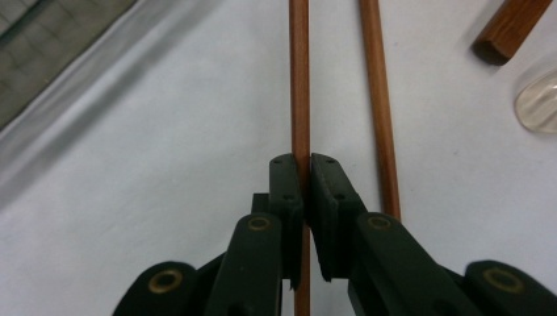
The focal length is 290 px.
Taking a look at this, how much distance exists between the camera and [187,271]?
0.187 ft

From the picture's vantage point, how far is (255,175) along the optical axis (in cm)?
12.6

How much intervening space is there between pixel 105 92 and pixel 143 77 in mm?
18

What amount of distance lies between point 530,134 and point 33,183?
22.4cm

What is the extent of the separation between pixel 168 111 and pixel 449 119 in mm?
127

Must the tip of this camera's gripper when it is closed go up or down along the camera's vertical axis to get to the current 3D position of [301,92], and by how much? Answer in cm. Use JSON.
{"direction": "up", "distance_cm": 2.8}

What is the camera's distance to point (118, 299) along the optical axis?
4.89 inches

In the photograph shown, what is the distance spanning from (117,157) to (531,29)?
0.188 meters

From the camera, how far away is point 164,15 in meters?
0.127

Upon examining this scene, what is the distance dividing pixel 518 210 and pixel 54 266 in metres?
0.209

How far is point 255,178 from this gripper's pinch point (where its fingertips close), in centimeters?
2.5

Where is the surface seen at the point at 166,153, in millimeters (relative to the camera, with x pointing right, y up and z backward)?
(-49, 2, -126)

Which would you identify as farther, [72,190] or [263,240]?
[72,190]

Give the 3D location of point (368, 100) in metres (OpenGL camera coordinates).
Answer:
(0.041, 0.025, -0.128)

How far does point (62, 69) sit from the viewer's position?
121 mm

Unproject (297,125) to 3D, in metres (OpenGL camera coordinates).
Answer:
(0.007, 0.011, -0.096)

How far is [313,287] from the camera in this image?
112 mm

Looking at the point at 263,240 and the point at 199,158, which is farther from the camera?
the point at 199,158

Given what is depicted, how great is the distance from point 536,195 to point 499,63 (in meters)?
0.062

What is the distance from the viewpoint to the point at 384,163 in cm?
12.6

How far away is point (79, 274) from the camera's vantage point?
124mm

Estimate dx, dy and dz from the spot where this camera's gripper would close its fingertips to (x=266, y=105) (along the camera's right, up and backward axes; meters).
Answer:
(-0.016, 0.030, -0.014)

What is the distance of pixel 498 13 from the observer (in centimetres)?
12.2

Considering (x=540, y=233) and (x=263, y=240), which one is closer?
(x=263, y=240)

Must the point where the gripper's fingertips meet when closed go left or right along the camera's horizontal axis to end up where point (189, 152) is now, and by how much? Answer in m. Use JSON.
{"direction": "left", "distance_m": 0.049}
